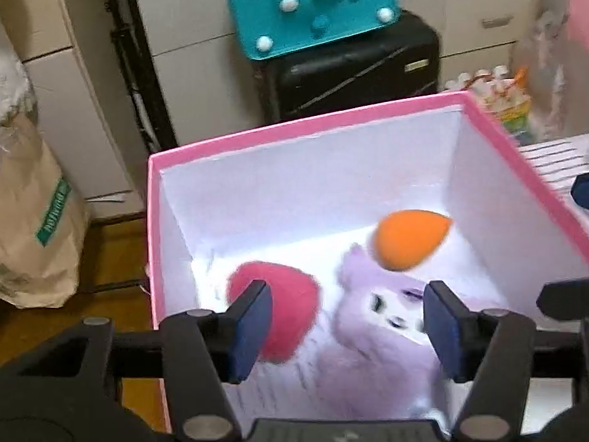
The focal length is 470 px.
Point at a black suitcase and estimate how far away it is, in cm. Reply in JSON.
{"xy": [392, 63], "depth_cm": 87.0}
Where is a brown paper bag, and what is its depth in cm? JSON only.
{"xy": [19, 239], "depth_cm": 76.0}
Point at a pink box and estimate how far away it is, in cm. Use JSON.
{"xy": [300, 191], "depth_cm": 31.2}
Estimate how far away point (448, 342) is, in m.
0.12
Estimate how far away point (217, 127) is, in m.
1.07
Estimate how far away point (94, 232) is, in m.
1.22
